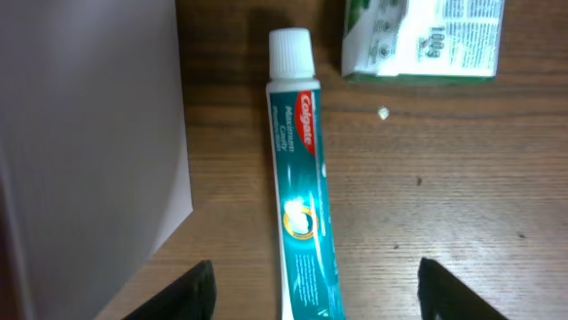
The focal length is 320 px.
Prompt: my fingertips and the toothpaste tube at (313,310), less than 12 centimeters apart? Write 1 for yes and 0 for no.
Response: 1

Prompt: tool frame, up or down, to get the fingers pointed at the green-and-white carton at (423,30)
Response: up

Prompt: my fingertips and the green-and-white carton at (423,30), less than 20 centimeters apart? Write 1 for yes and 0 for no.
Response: 1

